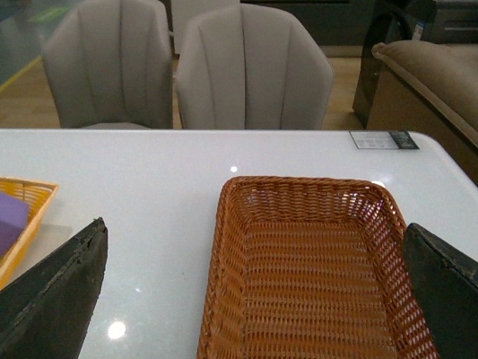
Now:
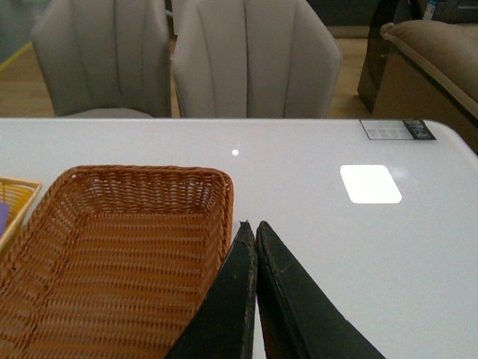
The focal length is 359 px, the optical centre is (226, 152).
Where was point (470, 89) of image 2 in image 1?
[455, 104]
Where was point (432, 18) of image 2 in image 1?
[420, 38]
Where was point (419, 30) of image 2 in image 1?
[408, 50]
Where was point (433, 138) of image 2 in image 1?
[416, 148]
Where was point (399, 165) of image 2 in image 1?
[385, 172]
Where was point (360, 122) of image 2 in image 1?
[350, 133]
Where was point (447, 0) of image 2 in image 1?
[434, 22]
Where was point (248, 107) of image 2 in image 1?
[247, 121]
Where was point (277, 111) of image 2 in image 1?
[274, 125]
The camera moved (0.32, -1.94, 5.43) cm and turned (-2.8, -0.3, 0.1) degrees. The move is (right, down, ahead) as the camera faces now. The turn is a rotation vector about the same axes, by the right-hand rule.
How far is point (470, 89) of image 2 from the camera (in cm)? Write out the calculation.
Match in image 1: (455, 104)
Lens distortion: small
Without the rotation = (455, 104) rotated by (2.8, 0.3, -0.1) degrees = (459, 85)
Parallax in x = 459 − 470 = -11 px
Pixels from centre = 459 − 226 = 233 px
Depth = (focal length × move right − pixels from centre × move ahead) / parallax = (359 × 0.32 − 233 × 5.43) / (-11) = (114.88 − 1265.19) / (-11) = -1150.31 / (-11) = 104.6 cm
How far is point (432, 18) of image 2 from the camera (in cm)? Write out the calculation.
Match in image 1: (420, 38)
Lens distortion: small
Without the rotation = (420, 38) rotated by (2.8, 0.3, -0.1) degrees = (426, 18)
Parallax in x = 426 − 432 = -6 px, too small to triangulate
Depth ≈ 152.6 cm
